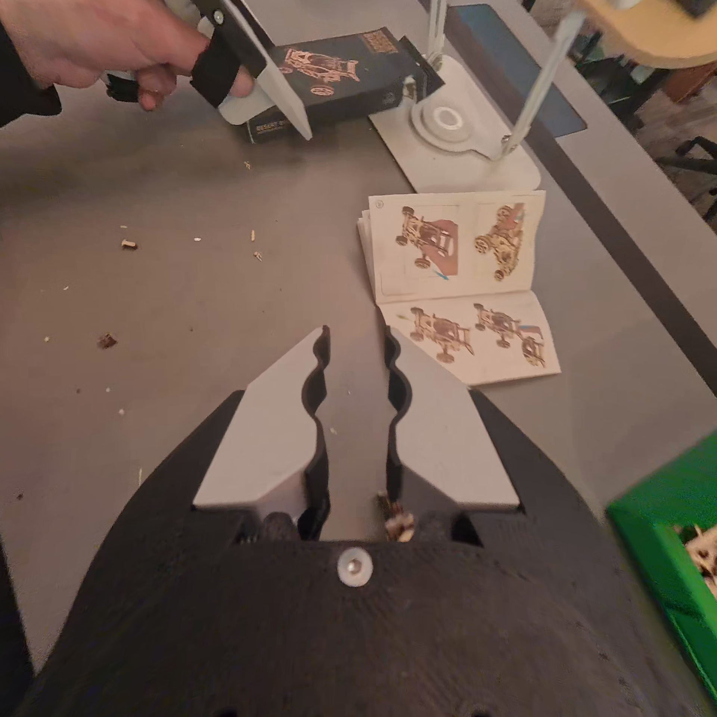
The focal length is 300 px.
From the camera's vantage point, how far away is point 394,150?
325 mm

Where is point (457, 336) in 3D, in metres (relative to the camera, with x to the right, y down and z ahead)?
(0.086, -0.019, 0.261)

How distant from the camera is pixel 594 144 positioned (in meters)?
0.401

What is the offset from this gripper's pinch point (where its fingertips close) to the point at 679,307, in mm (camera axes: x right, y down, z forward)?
(362, -42, 187)

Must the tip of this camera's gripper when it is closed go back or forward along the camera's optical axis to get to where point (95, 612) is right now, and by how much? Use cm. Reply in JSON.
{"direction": "back", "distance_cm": 10.5}

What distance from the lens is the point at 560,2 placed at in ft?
6.090

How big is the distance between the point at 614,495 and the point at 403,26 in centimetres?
59.7

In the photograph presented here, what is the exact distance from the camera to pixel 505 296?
29.2 cm

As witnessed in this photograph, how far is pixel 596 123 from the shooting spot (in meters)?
0.416

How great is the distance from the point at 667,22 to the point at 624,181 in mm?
279

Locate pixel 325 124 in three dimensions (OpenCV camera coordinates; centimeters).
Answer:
(-3.3, -23.0, 29.6)

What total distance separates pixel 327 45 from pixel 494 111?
21.3cm

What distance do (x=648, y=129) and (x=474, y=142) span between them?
218.8cm

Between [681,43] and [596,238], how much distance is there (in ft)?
0.672

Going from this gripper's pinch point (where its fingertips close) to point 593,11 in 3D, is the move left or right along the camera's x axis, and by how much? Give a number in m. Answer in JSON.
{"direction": "right", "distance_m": 0.144}

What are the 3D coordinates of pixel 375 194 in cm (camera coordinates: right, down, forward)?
(1.7, -16.8, 30.7)

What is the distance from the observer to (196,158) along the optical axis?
27.9 cm

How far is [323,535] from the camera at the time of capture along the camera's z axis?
0.208 meters

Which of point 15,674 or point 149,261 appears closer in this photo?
point 15,674

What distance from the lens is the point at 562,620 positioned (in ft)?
0.144

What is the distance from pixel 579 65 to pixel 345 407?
2.195m

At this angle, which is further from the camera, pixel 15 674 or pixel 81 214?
pixel 81 214

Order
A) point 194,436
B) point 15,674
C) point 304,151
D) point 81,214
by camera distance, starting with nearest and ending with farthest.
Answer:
1. point 194,436
2. point 15,674
3. point 81,214
4. point 304,151

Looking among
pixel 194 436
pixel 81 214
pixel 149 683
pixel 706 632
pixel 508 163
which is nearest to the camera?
pixel 149 683

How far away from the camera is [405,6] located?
412 millimetres

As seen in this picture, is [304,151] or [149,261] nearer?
[149,261]

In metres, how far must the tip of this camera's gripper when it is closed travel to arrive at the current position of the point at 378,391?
0.104
